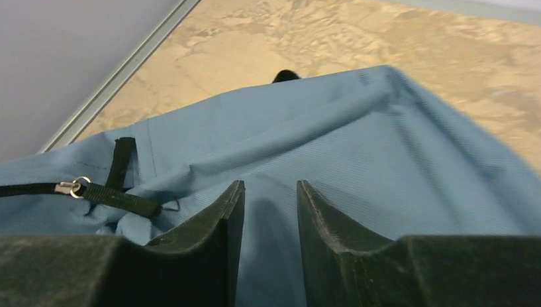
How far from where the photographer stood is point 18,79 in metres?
0.364

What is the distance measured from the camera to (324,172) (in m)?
0.162

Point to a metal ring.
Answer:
(80,187)

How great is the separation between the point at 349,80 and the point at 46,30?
0.395 meters

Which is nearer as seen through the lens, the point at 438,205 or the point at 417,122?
the point at 438,205

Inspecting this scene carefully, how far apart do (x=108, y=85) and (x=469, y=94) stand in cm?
44.1

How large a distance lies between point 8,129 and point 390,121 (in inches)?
18.18

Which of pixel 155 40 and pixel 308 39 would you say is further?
pixel 155 40

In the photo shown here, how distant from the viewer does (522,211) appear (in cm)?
13.1

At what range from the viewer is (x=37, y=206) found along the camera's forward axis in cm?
16.6

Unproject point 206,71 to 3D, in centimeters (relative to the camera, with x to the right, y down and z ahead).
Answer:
(-7.4, -9.6, 33.7)

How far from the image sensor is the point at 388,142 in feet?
0.534

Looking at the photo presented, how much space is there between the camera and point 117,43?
43.4 centimetres

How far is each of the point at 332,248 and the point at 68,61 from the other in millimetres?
467

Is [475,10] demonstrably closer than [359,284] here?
No

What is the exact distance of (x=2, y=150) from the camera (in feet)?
1.241

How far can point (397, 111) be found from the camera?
17.1 centimetres

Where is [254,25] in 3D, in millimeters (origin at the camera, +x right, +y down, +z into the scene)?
(-19, -155, 350)
